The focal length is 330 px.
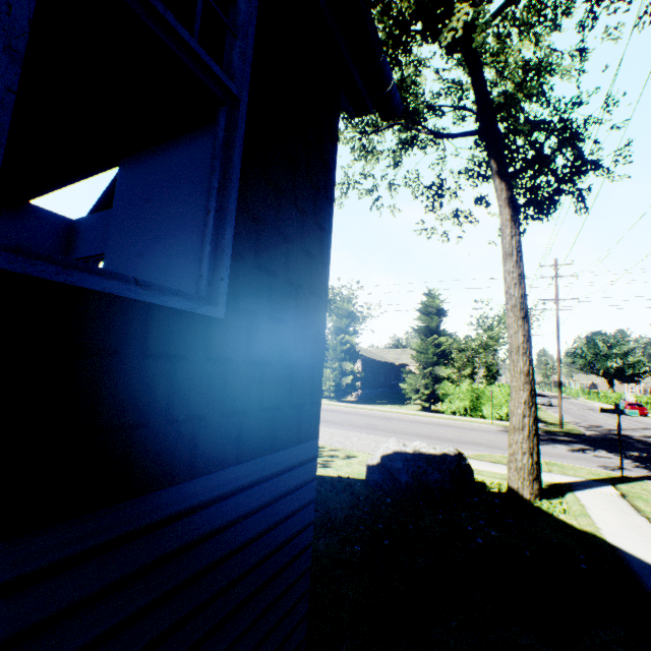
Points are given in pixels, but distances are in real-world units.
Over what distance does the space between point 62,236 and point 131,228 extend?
444cm

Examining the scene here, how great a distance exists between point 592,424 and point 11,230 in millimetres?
35831

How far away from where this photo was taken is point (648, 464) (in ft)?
44.4

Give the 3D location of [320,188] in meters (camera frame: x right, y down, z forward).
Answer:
(-0.04, -1.16, 2.76)

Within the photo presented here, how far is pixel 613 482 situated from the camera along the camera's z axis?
33.9ft

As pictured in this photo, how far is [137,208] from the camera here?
4.09 m

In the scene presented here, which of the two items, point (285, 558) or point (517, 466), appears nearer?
point (285, 558)

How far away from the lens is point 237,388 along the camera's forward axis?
1.86 meters

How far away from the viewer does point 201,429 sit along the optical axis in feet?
5.35

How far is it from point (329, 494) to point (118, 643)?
7.47 m

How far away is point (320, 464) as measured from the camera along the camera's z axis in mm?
10609

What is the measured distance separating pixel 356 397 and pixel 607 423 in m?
22.7

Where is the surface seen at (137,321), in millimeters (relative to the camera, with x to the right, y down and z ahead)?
(-774, -15, 1342)

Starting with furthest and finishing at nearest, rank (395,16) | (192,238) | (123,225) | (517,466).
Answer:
(395,16), (517,466), (123,225), (192,238)

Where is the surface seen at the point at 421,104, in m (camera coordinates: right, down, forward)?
(4.75, -10.94, 16.09)

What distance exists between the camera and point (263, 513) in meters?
2.06

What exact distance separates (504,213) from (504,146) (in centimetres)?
405

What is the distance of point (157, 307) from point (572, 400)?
8553 cm

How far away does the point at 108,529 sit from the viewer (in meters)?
1.24

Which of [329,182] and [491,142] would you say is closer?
[329,182]

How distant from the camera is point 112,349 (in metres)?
1.25

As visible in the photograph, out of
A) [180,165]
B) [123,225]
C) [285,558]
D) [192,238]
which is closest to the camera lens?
[285,558]

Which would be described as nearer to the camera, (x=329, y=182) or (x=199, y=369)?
(x=199, y=369)
